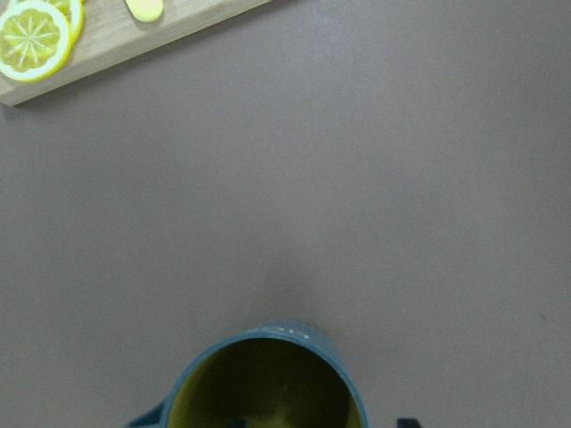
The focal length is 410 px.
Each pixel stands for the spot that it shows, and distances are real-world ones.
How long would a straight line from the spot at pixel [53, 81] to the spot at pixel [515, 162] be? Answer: The distance separating the spot at pixel [53, 81] and the spot at pixel [515, 162] is roughly 323 millimetres.
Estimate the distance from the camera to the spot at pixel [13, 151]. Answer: In camera coordinates, the spot at pixel [13, 151] has a depth of 301 millimetres.
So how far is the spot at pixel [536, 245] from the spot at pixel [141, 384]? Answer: Measured in 3D, the distance from the spot at pixel [536, 245] to the spot at pixel [141, 384] is 268 millimetres.
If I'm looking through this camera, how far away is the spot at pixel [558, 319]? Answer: Seen from the camera, the spot at pixel [558, 319] lies at a depth of 253 millimetres.
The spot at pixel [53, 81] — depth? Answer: Measured from the camera, the spot at pixel [53, 81] is 295 millimetres away.
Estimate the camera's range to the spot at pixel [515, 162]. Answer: The camera sees the spot at pixel [515, 162] at a depth of 270 millimetres.
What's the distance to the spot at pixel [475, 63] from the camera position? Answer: Relative to the camera, the spot at pixel [475, 63] sits at a depth of 283 millimetres.
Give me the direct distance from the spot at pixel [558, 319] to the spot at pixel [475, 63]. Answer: The straight-line distance between the spot at pixel [558, 319] and the spot at pixel [475, 63] is 175 millimetres.
